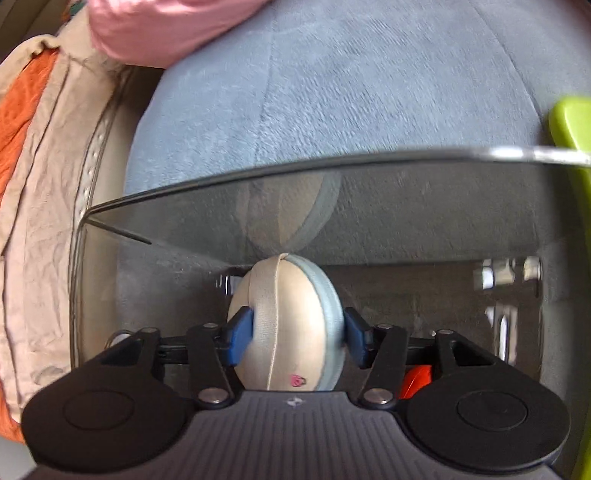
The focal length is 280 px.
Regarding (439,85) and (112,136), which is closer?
(439,85)

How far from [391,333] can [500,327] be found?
13.1cm

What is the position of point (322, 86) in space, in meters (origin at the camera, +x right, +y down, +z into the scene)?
(0.025, -0.144, 0.235)

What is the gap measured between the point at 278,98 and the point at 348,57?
8.4 centimetres

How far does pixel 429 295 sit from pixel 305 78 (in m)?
0.225

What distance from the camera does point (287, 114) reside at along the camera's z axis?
0.239 meters

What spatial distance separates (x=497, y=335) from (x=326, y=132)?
0.206 meters

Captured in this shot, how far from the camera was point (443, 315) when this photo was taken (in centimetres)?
16.9

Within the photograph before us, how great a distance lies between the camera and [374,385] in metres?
0.059

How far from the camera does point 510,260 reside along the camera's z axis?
158mm

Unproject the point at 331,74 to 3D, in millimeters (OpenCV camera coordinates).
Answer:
(34, -159, 235)

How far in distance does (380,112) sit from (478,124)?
85mm

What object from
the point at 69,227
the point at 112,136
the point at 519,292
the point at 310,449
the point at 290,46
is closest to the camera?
the point at 310,449

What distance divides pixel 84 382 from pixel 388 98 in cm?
26.2

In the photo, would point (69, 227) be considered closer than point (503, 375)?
No

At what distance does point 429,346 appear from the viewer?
3.17 inches

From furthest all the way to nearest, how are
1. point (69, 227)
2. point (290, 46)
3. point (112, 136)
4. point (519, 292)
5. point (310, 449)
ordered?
1. point (112, 136)
2. point (69, 227)
3. point (290, 46)
4. point (519, 292)
5. point (310, 449)

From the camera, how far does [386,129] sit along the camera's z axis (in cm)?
20.6

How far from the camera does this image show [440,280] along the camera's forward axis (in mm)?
175

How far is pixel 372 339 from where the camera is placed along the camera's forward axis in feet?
0.315

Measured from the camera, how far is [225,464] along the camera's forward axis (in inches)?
1.43

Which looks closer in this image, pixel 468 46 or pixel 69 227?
pixel 468 46

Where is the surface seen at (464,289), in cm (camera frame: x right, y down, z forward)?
(11.7, 3.3, 16.7)
